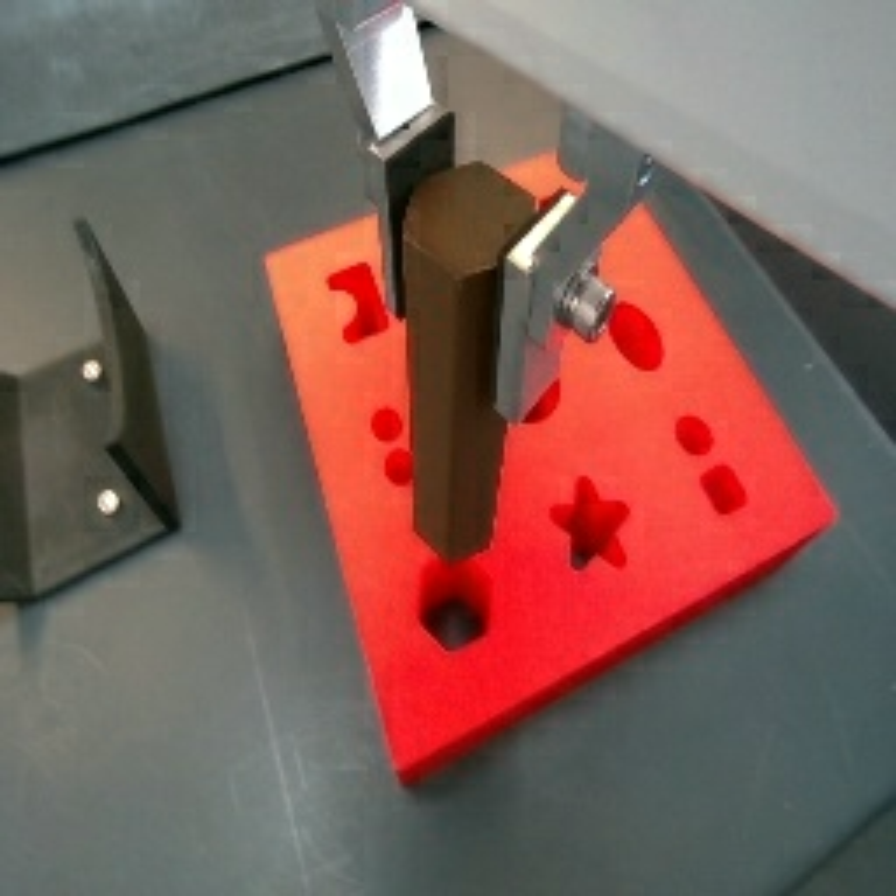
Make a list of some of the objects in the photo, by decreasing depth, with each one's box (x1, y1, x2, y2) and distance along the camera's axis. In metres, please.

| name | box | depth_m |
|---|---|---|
| black plastic bracket | [0, 220, 178, 602] | 0.311 |
| red shape sorter board | [266, 210, 833, 784] | 0.268 |

